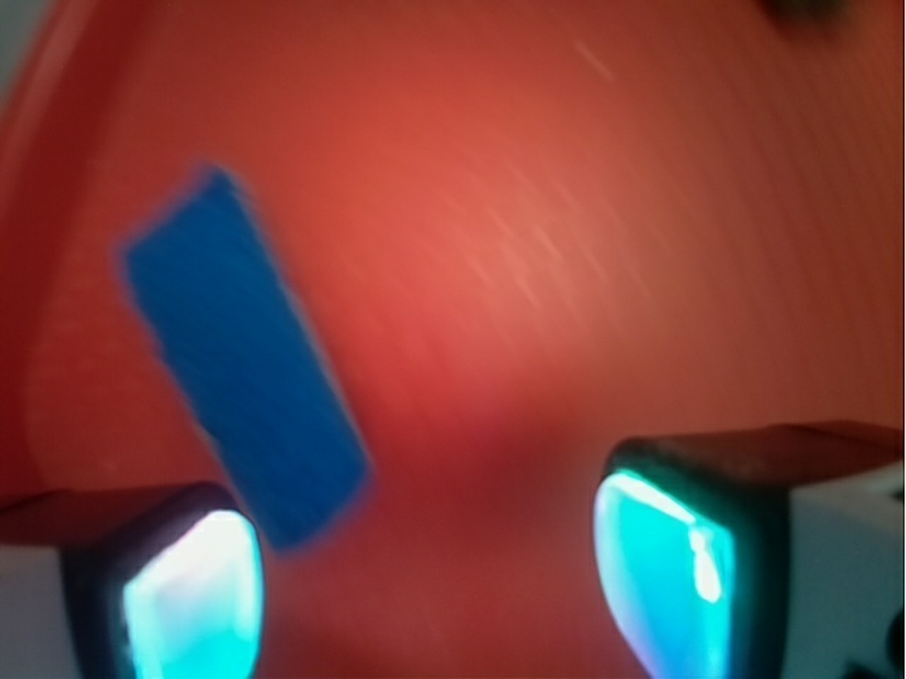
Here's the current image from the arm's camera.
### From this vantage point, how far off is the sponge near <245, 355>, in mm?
The distance between the lens and the sponge near <245, 355> is 109 millimeters.

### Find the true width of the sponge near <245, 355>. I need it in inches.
The estimated width of the sponge near <245, 355> is 1.3 inches.

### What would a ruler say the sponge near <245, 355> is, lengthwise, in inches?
The length of the sponge near <245, 355> is about 3.3 inches.

